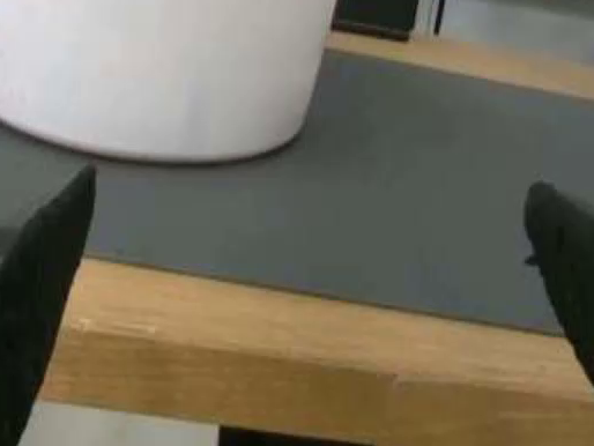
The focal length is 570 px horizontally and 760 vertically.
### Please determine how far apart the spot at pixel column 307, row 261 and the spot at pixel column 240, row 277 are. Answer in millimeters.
approx. 31 mm

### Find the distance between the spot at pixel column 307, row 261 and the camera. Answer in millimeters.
approx. 232 mm

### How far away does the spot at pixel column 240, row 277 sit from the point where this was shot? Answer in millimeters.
approx. 214 mm

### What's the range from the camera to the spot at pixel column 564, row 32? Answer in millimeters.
approx. 3165 mm

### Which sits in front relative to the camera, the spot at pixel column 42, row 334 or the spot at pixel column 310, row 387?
the spot at pixel column 42, row 334

